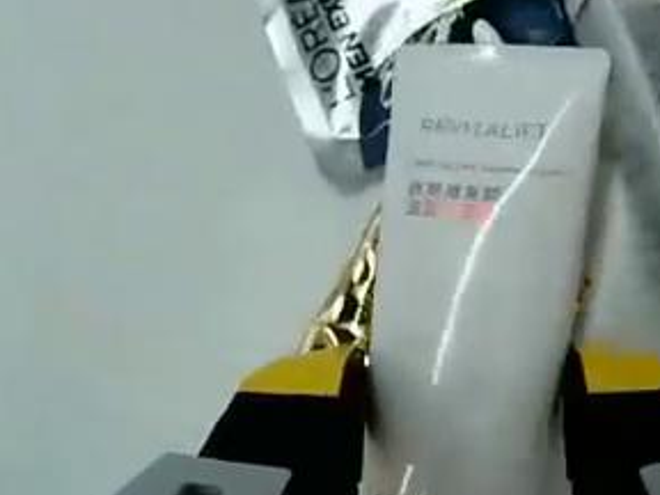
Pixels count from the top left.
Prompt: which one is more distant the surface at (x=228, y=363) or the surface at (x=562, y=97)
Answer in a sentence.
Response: Comparing the surface at (x=562, y=97) and the surface at (x=228, y=363), the more distant object is the surface at (x=228, y=363).

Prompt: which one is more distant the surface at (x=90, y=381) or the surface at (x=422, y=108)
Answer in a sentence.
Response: Comparing the surface at (x=422, y=108) and the surface at (x=90, y=381), the more distant object is the surface at (x=90, y=381).

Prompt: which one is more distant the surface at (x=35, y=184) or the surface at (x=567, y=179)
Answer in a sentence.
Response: Comparing the surface at (x=567, y=179) and the surface at (x=35, y=184), the more distant object is the surface at (x=35, y=184).

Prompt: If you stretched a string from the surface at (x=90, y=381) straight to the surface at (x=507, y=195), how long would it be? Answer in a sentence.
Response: Measured in 3D, the distance from the surface at (x=90, y=381) to the surface at (x=507, y=195) is 0.164 meters.

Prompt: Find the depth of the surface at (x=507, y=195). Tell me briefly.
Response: The surface at (x=507, y=195) sits 0.107 meters from the camera.

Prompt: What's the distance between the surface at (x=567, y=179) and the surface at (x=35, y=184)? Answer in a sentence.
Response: Between the surface at (x=567, y=179) and the surface at (x=35, y=184), the distance is 0.213 meters.

